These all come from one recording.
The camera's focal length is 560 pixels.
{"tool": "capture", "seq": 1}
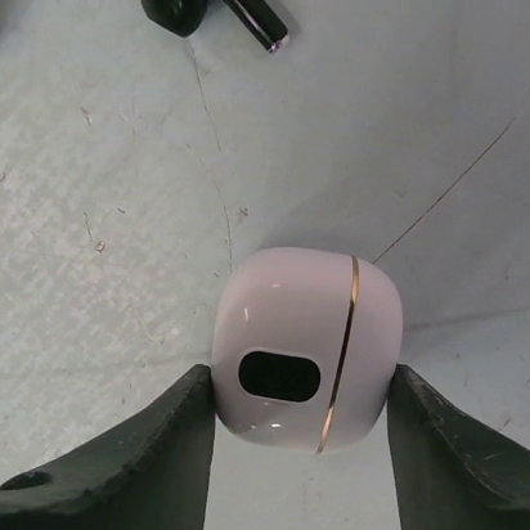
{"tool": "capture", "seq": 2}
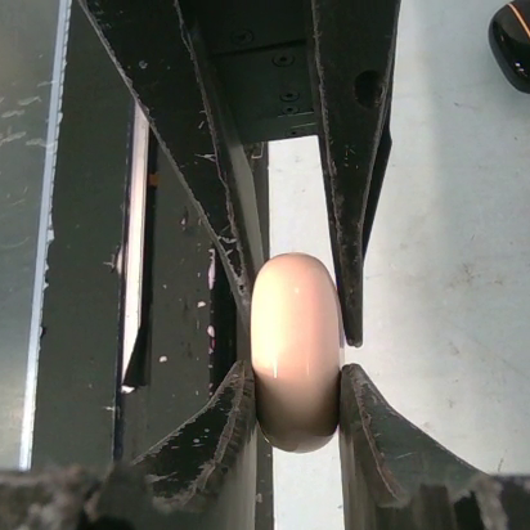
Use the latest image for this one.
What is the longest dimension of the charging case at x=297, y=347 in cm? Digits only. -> 5.1
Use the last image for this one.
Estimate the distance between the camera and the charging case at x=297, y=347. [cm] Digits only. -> 13.4
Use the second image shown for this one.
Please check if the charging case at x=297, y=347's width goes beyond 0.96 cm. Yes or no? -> yes
